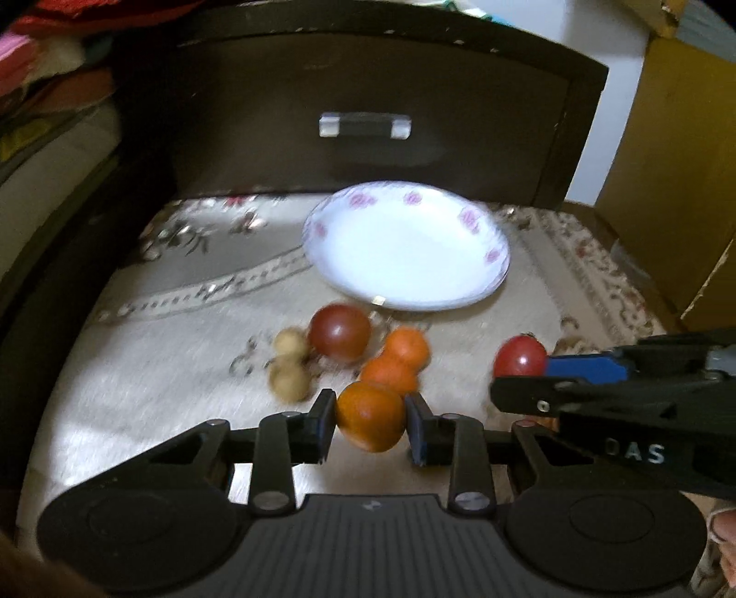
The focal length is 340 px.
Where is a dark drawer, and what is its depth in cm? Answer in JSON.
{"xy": [368, 92], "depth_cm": 28.5}
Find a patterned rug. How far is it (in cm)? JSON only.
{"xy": [184, 368], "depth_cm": 21.6}
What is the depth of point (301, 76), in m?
0.265
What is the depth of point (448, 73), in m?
0.269
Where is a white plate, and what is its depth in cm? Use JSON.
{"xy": [410, 251], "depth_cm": 31.2}
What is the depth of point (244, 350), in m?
0.233
